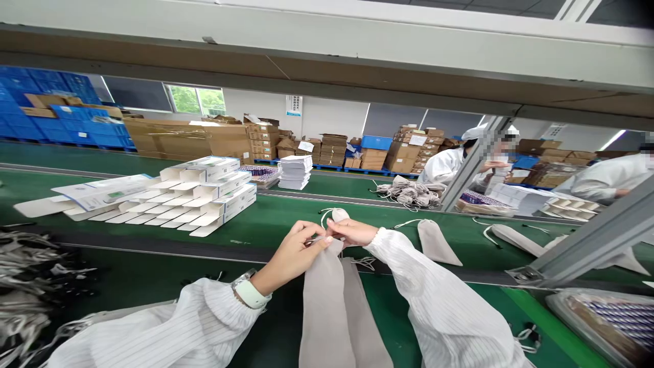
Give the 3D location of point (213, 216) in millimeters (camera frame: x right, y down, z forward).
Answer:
(-316, 111, 426)

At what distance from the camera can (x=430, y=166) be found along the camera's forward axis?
106.3 cm

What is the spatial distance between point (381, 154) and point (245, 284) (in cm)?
336.1

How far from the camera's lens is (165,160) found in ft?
3.365

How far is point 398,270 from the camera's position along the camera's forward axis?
0.237 metres

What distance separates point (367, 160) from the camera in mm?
3348

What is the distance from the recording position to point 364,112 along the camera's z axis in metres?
3.948

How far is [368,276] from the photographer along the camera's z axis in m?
0.324

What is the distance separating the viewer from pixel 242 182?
52.1cm

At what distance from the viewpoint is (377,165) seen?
3.314 meters

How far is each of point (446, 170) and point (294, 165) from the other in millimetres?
927

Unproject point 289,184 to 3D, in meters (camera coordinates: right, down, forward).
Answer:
(-0.188, -0.003, 0.706)

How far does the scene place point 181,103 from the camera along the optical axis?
7018 mm

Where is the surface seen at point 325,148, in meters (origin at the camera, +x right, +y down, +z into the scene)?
(-0.129, -0.977, 3.181)

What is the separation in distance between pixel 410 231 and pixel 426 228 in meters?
0.050
